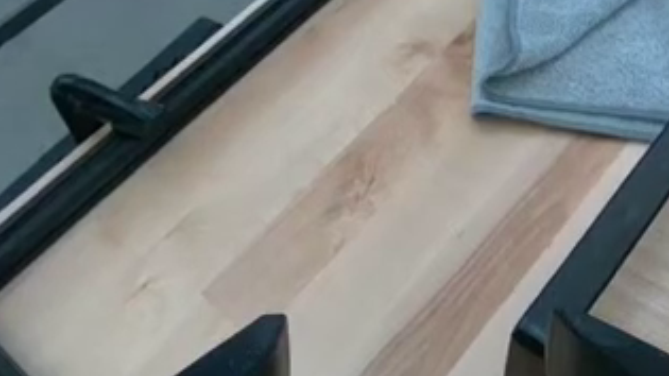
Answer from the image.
Need depth of the spot at pixel (442, 151) from the camera. Use cm. -> approx. 41.0 centimeters
The spot at pixel (574, 360) is how far from the camera in cm? -> approx. 9.2 centimeters
What's the distance from my viewpoint to the spot at pixel (631, 115) in cm? -> approx. 40.0 centimeters
How far does the camera sit from the spot at pixel (427, 30) in cm? -> approx. 46.9 centimeters
From the camera, how far is the spot at pixel (207, 188) in cm? -> approx. 41.3 centimeters
Seen from the camera, which is farther off, the spot at pixel (292, 315) or the spot at pixel (260, 35)? -> the spot at pixel (260, 35)
